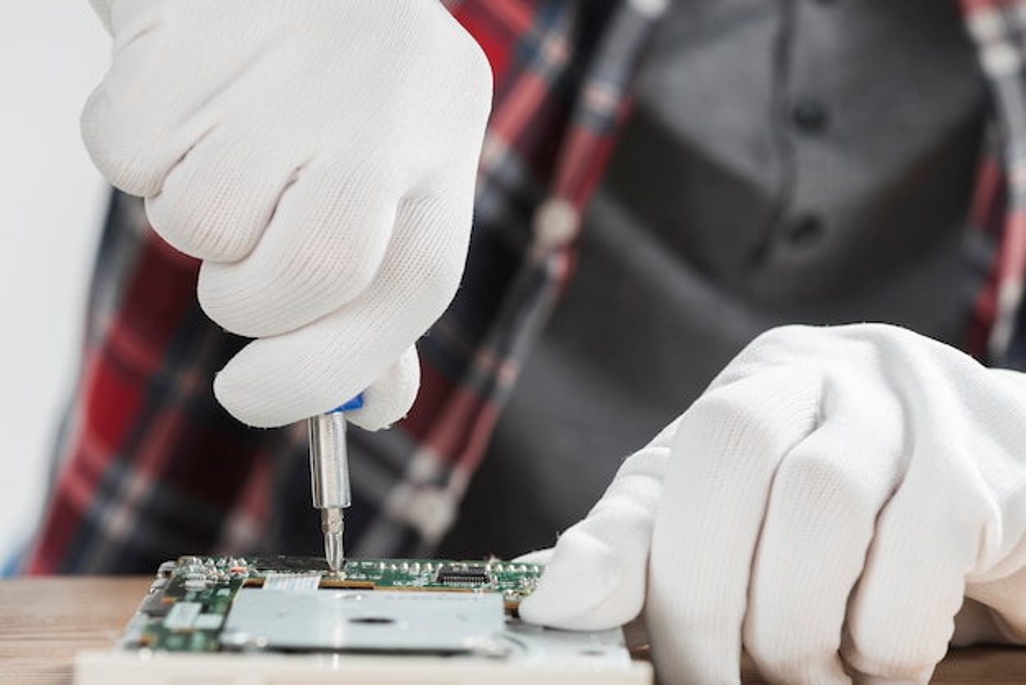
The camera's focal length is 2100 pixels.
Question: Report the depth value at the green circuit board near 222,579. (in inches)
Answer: It's roughly 17.6 inches from the lens.

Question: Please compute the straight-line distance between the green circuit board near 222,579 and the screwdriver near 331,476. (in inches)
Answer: roughly 1.4 inches

